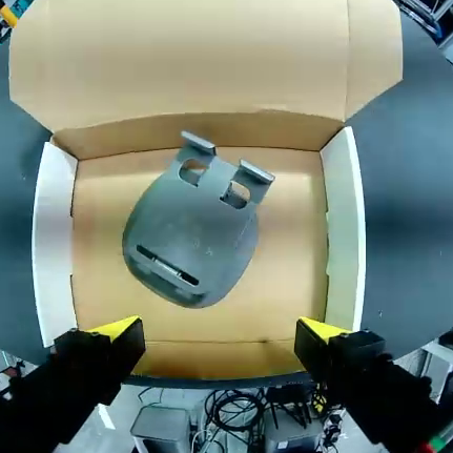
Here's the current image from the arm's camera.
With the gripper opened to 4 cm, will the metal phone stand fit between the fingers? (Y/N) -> N.
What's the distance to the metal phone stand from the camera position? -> Close to 12.3 cm.
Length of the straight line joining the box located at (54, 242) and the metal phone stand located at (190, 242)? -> Around 10.2 cm, point to point.
